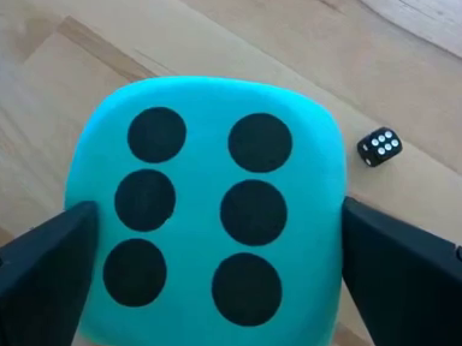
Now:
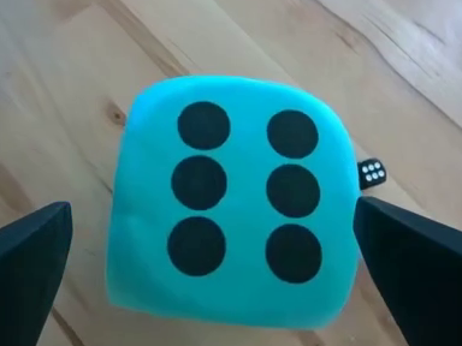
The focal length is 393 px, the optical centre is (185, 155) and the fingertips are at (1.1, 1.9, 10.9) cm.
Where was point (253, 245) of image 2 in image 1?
[198, 276]
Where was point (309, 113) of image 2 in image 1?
[281, 116]
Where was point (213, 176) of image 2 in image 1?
[161, 192]
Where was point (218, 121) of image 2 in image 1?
[172, 130]
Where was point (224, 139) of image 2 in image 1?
[177, 150]
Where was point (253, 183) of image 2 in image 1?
[205, 201]
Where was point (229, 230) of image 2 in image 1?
[172, 255]
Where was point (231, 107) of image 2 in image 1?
[189, 112]
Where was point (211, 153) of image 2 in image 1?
[161, 166]
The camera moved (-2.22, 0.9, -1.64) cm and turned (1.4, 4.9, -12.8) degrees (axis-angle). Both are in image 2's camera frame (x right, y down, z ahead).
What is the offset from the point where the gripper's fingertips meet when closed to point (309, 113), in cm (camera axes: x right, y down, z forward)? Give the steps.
Match in image 1: (281, 116)
Lens distortion: small
Without the rotation = (281, 116) rotated by (-1.4, -4.9, 12.8) degrees = (251, 144)
Disparity in x = 251 - 309 = -58 px
Pixels from centre = 251 - 185 = 66 px
Depth = (focal length * move right - pixels from centre * move ahead) / disparity = (393 * (-2.22) - 66 * (-1.64)) / (-58) = (-872.46 - (-108.24)) / (-58) = -764.22 / (-58) = 13.2 cm
Right of the camera = (x - centre x) * depth / focal length = (309 - 185) * 13.2 / 393 = 4.2 cm
Down from the camera = (y - centre y) * depth / focal length = (113 - 155) * 13.2 / 393 = -1.4 cm
From the fingertips = (right, down, depth) - fingertips = (4.2, -1.4, 13.2) - (1.1, 1.9, 10.9) = (3.1, -3.3, 2.3) cm
Between the fingers? no
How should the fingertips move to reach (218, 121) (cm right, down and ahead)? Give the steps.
Match in image 1: (172, 130)
Lens distortion: small
Without the rotation = (172, 130) rotated by (-1.4, -4.9, 12.8) degrees = (143, 133)
Disparity in x = 143 - 218 = -75 px
Pixels from centre = 143 - 185 = -42 px
Depth = (focal length * move right - pixels from centre * move ahead) / disparity = (393 * (-2.22) - (-42) * (-1.64)) / (-75) = (-872.46 - 68.88) / (-75) = -941.34 / (-75) = 12.6 cm
Right of the camera = (x - centre x) * depth / focal length = (218 - 185) * 12.6 / 393 = 1.1 cm
Down from the camera = (y - centre y) * depth / focal length = (121 - 155) * 12.6 / 393 = -1.1 cm
From the fingertips = (right, down, depth) - fingertips = (1.1, -1.1, 12.6) - (1.1, 1.9, 10.9) = (0.0, -3.0, 1.7) cm
Between the fingers? no
